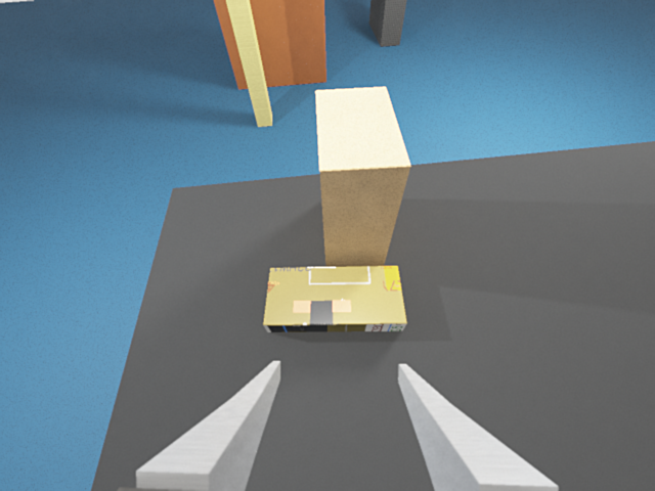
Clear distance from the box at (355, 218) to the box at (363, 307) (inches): 0.3 inches
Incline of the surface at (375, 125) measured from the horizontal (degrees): 0 deg
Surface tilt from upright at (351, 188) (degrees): 0 deg
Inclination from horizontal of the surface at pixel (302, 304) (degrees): 0 deg
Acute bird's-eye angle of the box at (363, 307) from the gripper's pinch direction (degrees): 2 deg
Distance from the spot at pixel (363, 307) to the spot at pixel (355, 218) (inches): 3.9 inches
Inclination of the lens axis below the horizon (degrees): 56 deg
